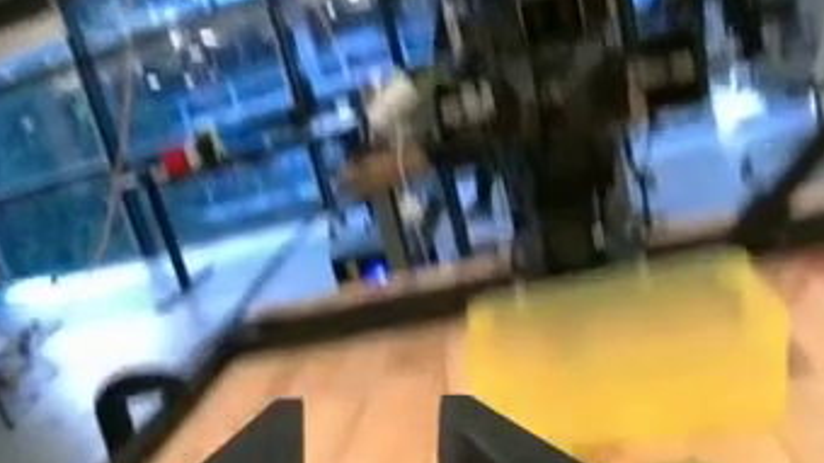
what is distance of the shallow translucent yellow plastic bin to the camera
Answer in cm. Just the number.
45.7

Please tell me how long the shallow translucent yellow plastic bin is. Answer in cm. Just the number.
20.6

